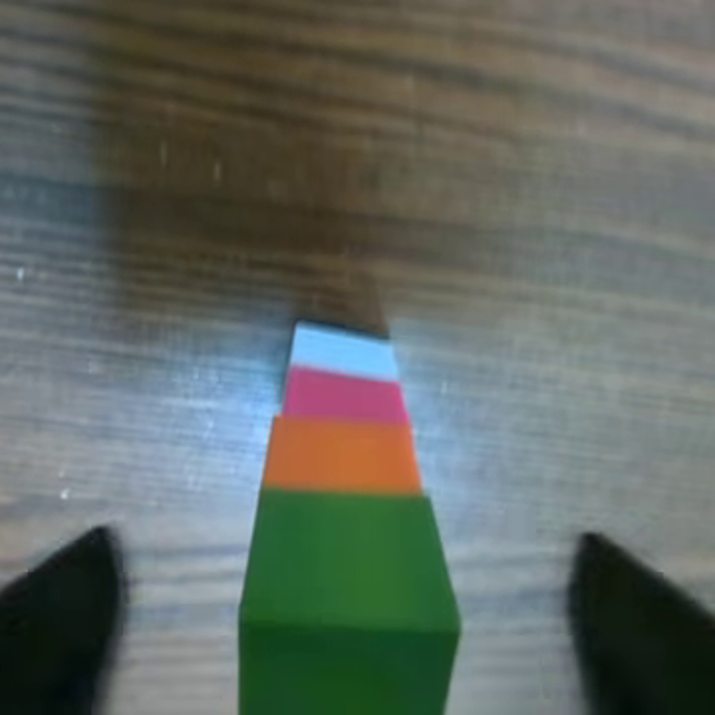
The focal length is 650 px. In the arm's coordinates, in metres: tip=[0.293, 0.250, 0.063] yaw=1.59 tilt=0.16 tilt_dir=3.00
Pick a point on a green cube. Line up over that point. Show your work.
Green cube: pixel (346, 584)
Going straight down, the gripper lands at: (344, 563)
Offset right in the image ~ 0.000 m
Offset up in the image ~ 0.008 m (as if seen from straight overhead; perspective puts the point's pixel below the landing spot)
Image right, in the arm's axes = (cos(yaw), sin(yaw)) = (cos(1.59), sin(1.59)) = (-0.019, 1.000)
Image up, in the arm's axes = (-sin(yaw), cos(yaw)) = (-1.000, -0.019)
Move = offset right * image right + offset up * image up = 0.000 * (-0.019, 1.000) + 0.008 * (-1.000, -0.019) = (-0.008, 0.000) m
Goal = tip + move = (0.293, 0.250) + (-0.008, 0.000) = (0.285, 0.250) m
Distance to move = sqrt((-0.008)**2 + 0.000**2) = 0.008 m
Lined up to begin with (within 0.02 m)? 0.008 < 0.02, so yes
